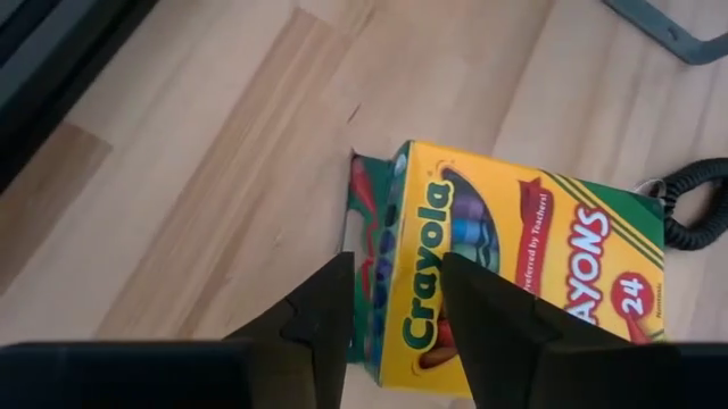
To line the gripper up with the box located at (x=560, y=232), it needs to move 47 mm right.
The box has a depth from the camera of 109 mm.
